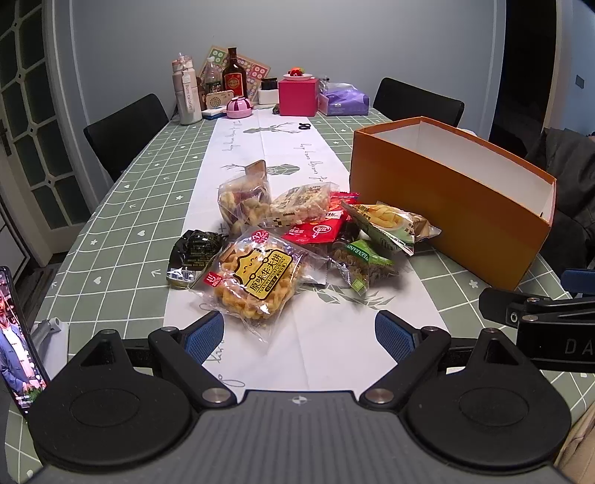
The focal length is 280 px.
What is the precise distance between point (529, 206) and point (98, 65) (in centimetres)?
153.2

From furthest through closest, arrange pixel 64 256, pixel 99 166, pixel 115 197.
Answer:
pixel 64 256, pixel 99 166, pixel 115 197

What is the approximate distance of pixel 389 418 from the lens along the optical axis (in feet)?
0.17

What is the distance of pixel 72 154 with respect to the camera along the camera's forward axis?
3.313 ft

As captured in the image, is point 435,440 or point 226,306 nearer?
point 435,440

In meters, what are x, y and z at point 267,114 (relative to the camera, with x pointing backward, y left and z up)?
(-0.864, 0.105, 0.456)

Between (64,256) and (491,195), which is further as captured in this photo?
(64,256)

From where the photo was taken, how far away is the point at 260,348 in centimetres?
25.1

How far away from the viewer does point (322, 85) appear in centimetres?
83.3

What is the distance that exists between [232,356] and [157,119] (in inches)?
38.02

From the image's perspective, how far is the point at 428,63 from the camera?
1.00m

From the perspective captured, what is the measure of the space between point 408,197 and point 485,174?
218 mm

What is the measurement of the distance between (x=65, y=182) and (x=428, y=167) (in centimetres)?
178.9

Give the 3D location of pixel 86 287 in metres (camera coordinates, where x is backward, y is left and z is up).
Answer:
(-0.303, 0.296, -0.055)

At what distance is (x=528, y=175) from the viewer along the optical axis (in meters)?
0.34

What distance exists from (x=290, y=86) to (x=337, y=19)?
47.9 centimetres

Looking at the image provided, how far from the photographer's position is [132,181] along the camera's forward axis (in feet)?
1.75

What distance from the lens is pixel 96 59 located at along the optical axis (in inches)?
29.38

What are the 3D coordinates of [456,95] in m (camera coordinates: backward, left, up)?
(-1.117, -0.820, 0.797)

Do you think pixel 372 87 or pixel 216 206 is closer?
pixel 216 206

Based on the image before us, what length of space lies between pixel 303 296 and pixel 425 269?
15.9cm

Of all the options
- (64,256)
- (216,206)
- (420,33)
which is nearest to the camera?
(216,206)

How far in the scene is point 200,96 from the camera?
93.9 cm
